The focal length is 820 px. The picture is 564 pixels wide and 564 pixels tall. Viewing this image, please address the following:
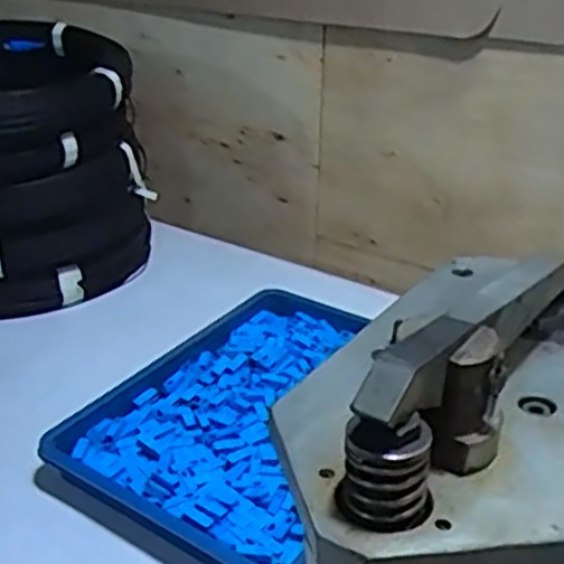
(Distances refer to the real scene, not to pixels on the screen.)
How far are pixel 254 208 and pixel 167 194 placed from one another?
136mm

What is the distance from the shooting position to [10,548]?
561 mm

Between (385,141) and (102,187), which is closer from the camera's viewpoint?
(102,187)

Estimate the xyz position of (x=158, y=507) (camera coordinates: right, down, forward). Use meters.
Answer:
(-0.090, 0.164, 0.581)

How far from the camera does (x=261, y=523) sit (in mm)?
564

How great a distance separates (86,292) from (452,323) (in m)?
0.630

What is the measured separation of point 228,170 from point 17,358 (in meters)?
0.439

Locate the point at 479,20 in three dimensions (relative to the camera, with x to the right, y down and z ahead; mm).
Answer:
(192, -254, 845)

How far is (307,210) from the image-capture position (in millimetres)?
1044

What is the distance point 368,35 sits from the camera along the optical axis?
3.033ft

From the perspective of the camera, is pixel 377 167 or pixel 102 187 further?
pixel 377 167

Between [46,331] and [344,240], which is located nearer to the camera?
[46,331]

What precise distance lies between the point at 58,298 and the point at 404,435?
636 millimetres

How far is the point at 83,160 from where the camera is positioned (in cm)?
81.0

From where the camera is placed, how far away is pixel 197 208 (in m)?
1.184

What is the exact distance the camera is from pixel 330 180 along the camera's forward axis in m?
1.019

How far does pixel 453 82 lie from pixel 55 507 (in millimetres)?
590

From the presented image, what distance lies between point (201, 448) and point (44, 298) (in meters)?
0.297

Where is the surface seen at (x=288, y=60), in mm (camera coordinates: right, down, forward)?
(6, -255, 978)

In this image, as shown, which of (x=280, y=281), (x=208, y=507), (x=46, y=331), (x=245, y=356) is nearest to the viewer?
(x=208, y=507)

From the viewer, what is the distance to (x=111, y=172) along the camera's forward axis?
33.47 inches

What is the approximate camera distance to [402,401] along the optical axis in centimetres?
27.4

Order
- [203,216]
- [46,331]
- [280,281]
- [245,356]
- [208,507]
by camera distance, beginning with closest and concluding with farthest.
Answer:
[208,507] < [245,356] < [46,331] < [280,281] < [203,216]
